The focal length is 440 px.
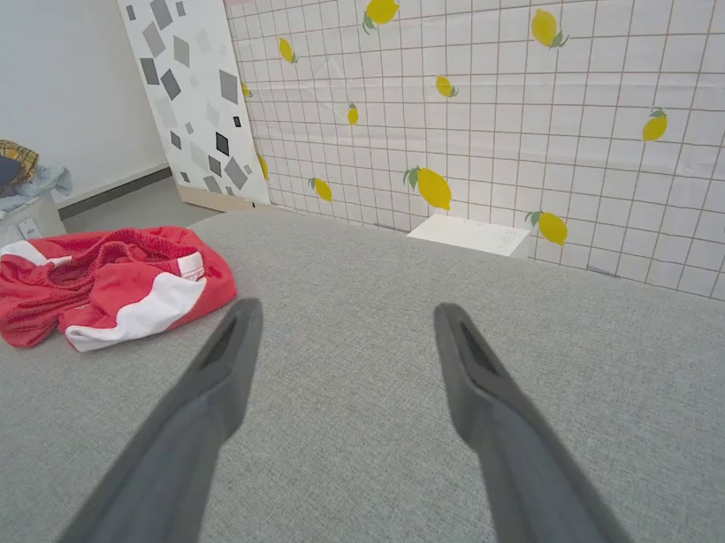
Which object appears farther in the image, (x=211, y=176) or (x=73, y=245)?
(x=211, y=176)

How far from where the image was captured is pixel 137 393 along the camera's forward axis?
11.43 inches

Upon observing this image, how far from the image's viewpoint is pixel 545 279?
36.3cm

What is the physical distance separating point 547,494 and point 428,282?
1.002ft

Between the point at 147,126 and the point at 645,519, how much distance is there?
2117 mm

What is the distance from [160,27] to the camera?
123.1cm

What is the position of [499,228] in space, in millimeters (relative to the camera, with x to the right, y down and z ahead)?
(279, -88, 910)

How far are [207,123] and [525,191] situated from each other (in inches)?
38.18

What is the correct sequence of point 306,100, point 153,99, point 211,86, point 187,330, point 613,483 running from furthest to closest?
point 153,99
point 211,86
point 306,100
point 187,330
point 613,483

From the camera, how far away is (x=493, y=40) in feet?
2.492

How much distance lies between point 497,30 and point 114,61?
1.601 meters

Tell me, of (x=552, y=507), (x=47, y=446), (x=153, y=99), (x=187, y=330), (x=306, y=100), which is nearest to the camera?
(x=552, y=507)

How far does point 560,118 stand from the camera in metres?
0.759

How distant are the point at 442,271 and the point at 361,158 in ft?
2.369

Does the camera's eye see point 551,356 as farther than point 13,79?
No

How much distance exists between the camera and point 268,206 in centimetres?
135.2

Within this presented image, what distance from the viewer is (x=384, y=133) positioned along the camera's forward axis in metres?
0.977

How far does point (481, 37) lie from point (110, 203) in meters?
1.651

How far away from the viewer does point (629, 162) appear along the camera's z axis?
73.0cm

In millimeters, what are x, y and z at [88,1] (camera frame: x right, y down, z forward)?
(-1032, -1026, 1552)

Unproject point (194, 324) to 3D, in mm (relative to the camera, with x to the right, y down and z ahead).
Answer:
(-136, 43, 349)

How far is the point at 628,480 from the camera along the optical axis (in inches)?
8.01

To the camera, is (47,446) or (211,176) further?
(211,176)
